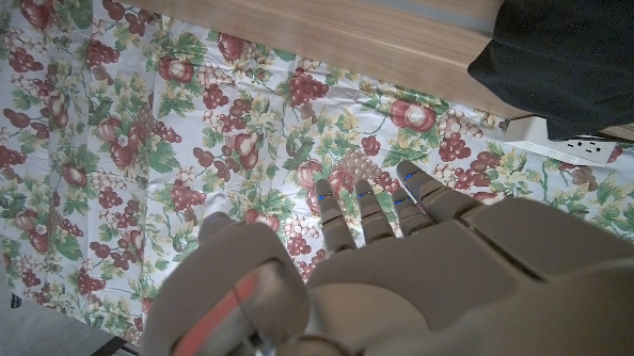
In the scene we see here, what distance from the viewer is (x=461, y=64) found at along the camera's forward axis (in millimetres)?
324

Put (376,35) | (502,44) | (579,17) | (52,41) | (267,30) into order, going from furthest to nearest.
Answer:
1. (52,41)
2. (267,30)
3. (376,35)
4. (502,44)
5. (579,17)

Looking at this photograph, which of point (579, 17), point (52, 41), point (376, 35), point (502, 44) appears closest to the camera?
point (579, 17)

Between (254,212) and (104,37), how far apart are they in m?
0.50

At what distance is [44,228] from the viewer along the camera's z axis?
0.65m

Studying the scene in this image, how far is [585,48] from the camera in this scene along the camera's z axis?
0.492ft

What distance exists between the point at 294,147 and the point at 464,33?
35.1 centimetres

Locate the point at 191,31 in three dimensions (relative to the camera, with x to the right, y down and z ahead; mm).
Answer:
(-284, -305, 555)

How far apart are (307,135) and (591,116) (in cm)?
41.5

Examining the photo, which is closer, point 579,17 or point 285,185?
point 579,17

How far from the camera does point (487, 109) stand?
0.45 metres

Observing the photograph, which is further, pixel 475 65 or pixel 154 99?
pixel 154 99

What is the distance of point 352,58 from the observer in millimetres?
431

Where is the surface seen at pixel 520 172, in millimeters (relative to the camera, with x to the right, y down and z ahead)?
(390, -9, 451)

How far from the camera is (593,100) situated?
169 millimetres

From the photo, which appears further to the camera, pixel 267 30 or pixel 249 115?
pixel 249 115

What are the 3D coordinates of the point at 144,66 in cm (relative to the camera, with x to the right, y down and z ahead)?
(-40.2, -23.8, 56.8)

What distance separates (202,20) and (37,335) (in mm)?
1260

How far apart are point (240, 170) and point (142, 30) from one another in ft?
1.17

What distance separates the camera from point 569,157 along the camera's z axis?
0.39 m

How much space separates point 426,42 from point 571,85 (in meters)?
0.17

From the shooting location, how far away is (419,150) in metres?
0.49

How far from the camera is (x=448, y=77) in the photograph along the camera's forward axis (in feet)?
1.23
